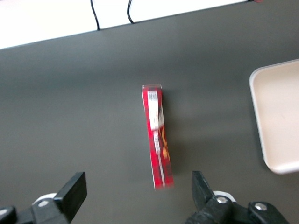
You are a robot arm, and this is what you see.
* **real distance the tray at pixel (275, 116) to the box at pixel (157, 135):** 0.317 metres
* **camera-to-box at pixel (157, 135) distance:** 0.369 metres
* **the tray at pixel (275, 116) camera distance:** 0.457 metres
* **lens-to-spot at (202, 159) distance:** 0.469 metres
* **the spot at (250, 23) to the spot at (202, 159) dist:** 0.363 metres
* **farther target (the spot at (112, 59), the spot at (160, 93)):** the spot at (112, 59)
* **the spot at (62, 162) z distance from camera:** 0.483 metres
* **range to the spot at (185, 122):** 0.467 metres
